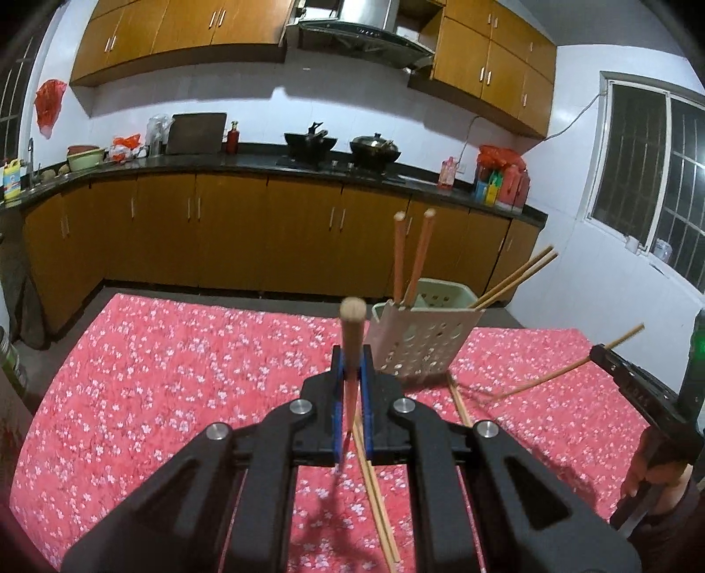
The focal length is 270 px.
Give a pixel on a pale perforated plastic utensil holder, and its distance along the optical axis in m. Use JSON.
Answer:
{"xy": [418, 339], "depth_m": 0.314}

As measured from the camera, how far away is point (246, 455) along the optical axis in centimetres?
6.2

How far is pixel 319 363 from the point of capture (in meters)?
0.378

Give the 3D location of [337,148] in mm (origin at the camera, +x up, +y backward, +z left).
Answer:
(962, -1697, 94)

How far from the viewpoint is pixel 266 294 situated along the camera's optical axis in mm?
1603

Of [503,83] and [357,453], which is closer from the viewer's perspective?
[357,453]

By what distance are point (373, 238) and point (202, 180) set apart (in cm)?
97.5

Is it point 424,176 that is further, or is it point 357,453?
point 424,176

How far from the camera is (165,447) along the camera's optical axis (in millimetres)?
203

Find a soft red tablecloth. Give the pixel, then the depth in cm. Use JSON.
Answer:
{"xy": [153, 374], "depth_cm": 27.7}

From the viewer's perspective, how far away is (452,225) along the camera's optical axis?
1.540m

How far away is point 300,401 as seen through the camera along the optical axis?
79 mm

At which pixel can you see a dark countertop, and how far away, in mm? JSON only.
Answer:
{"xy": [198, 168], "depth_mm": 1095}

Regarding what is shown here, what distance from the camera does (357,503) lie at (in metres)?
0.209

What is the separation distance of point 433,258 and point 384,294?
38.7 cm

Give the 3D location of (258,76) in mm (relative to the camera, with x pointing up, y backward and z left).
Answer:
(1417, -1323, 622)

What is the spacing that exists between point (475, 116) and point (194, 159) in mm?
2068

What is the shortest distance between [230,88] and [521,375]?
82.48 inches

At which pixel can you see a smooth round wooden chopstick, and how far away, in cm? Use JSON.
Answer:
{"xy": [351, 348], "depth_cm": 9.8}

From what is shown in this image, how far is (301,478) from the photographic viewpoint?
8.80 inches

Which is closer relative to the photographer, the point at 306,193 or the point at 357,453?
the point at 357,453
